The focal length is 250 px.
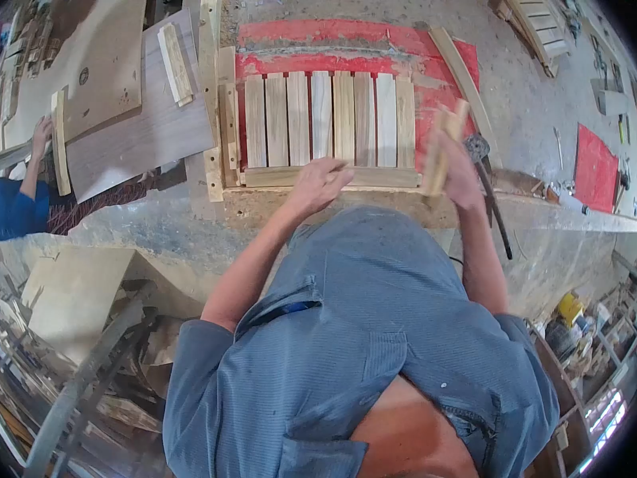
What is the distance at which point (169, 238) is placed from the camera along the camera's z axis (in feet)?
4.787

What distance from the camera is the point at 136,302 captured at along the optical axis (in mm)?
1393

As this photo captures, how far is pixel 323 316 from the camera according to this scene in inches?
8.69

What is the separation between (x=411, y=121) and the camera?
1.654ft

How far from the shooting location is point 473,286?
0.369 meters

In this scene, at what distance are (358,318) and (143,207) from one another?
1.713 metres

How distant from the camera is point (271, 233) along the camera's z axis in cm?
40.8

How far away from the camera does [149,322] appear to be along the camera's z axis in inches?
63.26

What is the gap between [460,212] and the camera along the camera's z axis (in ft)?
1.277

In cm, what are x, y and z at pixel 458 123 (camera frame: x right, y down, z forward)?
(24.1, -19.0, 33.0)

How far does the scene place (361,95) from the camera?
483 millimetres

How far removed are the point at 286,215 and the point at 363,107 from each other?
1.028 feet

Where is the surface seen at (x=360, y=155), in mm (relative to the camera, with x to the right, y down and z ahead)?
(100, -195, 544)

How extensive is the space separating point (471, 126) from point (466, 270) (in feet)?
1.253

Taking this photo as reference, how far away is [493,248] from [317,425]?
39.9cm

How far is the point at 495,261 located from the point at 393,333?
0.298 meters

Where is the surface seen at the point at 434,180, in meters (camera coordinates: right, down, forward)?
(0.209, -0.103, 0.398)
